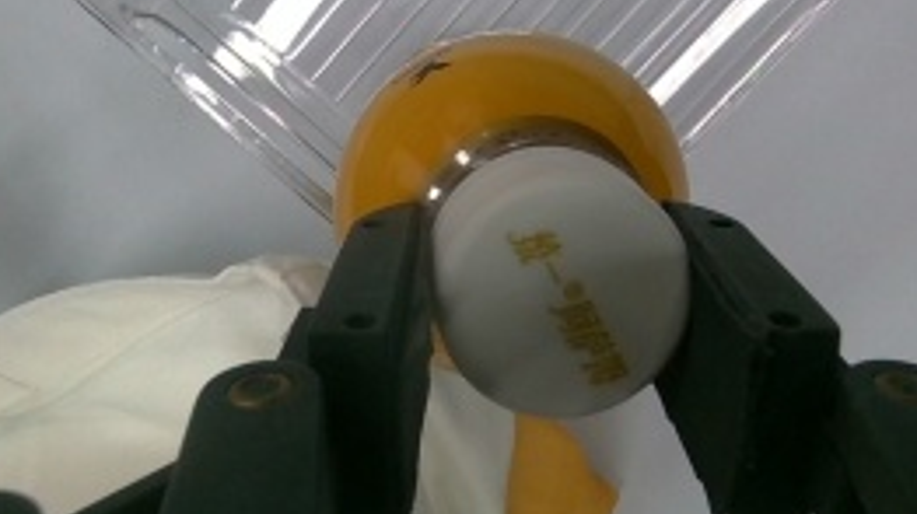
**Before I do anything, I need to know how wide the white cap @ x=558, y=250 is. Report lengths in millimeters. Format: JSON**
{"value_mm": 30}

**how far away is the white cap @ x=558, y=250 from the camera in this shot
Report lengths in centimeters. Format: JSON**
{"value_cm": 8.9}

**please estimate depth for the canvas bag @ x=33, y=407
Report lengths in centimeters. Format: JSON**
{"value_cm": 22.4}

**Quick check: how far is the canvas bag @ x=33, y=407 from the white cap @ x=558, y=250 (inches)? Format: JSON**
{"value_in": 7.9}

